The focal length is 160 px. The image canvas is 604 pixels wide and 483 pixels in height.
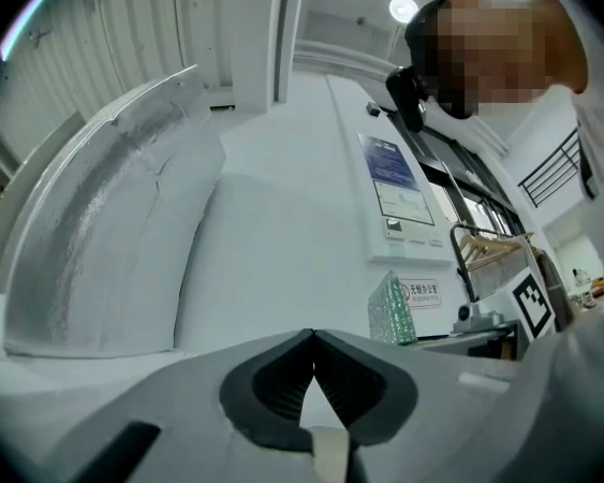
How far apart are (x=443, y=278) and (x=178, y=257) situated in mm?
936

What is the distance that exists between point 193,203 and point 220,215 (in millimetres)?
130

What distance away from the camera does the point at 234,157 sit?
0.699 m

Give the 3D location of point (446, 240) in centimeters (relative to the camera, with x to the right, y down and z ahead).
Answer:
(66.6, -1.2, 58.9)

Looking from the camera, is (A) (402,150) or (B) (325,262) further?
(A) (402,150)

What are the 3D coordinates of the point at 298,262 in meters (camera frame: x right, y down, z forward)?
(-0.010, 0.065, 0.501)

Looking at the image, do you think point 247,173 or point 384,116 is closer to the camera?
point 247,173

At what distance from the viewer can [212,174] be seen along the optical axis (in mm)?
506

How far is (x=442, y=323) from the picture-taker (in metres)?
0.446

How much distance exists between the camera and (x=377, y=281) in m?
0.503

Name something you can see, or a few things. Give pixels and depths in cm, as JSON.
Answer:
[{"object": "small notice", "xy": [425, 294], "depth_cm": 49.6}, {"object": "blue-headed poster", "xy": [393, 195], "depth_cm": 65.0}]

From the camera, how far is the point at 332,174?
0.714 meters

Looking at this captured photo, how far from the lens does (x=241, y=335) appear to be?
0.381 metres

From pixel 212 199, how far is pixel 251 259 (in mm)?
298

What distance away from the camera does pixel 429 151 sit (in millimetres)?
1744

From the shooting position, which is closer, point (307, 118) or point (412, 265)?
point (412, 265)

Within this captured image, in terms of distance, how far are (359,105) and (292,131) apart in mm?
993

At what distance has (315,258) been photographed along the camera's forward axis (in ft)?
1.691
